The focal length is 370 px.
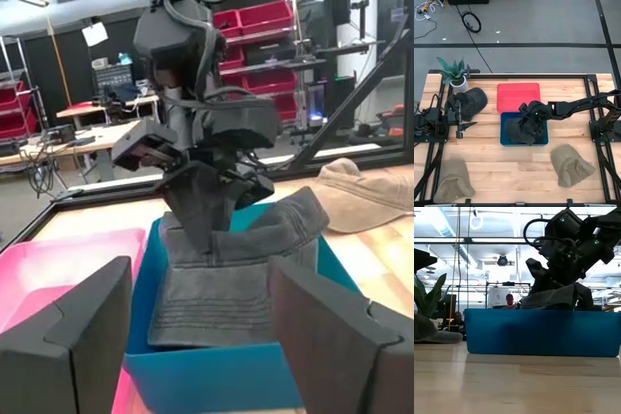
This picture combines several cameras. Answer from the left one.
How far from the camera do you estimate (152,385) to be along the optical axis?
270 mm

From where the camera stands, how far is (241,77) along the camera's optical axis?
3.57 meters

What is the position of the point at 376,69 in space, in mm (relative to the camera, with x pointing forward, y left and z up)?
(724, -311, 254)

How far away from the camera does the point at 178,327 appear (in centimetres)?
32.3

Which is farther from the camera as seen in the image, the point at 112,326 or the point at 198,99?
the point at 198,99

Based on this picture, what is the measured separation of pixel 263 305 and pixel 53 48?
4381mm

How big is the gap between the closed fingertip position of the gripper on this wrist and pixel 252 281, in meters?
0.22

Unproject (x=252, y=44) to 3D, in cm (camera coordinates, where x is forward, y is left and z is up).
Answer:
(361.1, -42.0, 154.8)

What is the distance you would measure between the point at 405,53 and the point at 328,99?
317.6 cm

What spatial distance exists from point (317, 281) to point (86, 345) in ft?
0.18

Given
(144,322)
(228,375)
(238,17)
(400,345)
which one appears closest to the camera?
(400,345)

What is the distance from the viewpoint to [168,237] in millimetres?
357

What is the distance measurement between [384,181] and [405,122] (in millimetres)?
249

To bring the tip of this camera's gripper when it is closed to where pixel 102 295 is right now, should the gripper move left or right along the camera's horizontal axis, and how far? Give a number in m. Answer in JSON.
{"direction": "left", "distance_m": 0.020}

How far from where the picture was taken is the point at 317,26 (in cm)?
362.2

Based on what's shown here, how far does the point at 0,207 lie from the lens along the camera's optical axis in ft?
11.06

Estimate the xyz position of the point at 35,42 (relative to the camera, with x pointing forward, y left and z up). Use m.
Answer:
(3.897, 1.886, 1.811)

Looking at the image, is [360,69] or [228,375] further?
[360,69]

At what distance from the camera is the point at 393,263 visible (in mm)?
457

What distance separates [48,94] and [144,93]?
1.30 m

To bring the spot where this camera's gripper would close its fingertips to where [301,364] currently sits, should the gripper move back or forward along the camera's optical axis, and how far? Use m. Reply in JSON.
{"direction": "back", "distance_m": 0.022}

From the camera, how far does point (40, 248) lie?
476 mm

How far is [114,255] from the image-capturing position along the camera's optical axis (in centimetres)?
48.0

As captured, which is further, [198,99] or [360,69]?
[360,69]

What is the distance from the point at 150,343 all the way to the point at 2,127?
12.507ft

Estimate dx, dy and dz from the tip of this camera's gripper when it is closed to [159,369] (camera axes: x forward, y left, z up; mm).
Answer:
(155, 33, -98)

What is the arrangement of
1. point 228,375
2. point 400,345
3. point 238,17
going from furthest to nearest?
1. point 238,17
2. point 228,375
3. point 400,345
